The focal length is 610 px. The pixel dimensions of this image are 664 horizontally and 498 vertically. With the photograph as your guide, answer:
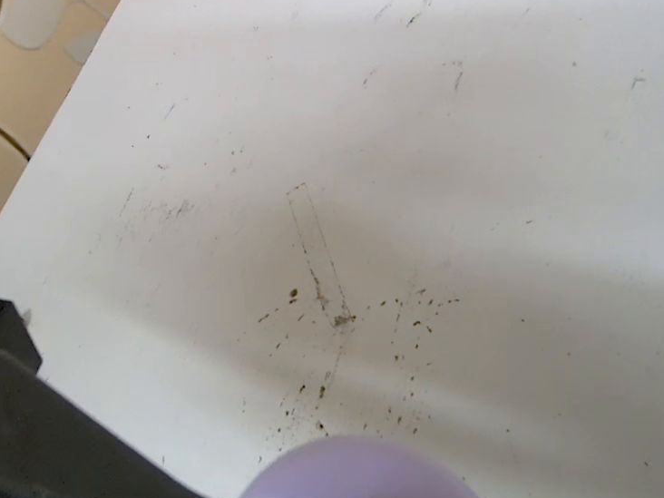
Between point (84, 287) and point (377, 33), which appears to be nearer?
point (377, 33)

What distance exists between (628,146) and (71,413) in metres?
0.234

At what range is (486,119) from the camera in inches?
11.60

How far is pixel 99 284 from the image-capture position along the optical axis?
15.12 inches

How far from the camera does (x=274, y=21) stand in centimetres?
40.8

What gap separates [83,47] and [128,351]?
36.9 centimetres

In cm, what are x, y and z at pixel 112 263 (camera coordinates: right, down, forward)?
(-14.2, 0.8, 38.7)

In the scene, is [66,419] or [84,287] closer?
[66,419]

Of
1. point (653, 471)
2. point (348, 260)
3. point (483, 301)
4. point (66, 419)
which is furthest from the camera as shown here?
point (348, 260)

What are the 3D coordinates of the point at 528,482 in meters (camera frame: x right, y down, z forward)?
(0.068, 0.076, 0.226)

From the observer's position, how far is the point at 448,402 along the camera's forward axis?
0.250 m

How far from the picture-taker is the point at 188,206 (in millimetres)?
373

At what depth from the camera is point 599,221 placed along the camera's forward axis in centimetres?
25.0

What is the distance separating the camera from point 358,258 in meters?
0.297

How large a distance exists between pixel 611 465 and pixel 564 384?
29mm

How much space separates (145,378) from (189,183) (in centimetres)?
11.7

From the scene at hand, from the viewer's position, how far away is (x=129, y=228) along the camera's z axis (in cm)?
39.3

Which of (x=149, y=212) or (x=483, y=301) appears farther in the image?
(x=149, y=212)

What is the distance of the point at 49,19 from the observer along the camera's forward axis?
55.7cm

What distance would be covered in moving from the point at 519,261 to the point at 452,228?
35 millimetres

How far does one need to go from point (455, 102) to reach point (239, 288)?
0.470 feet

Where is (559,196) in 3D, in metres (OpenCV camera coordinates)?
(0.094, -0.022, 0.263)

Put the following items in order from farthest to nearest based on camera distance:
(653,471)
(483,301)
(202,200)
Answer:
1. (202,200)
2. (483,301)
3. (653,471)
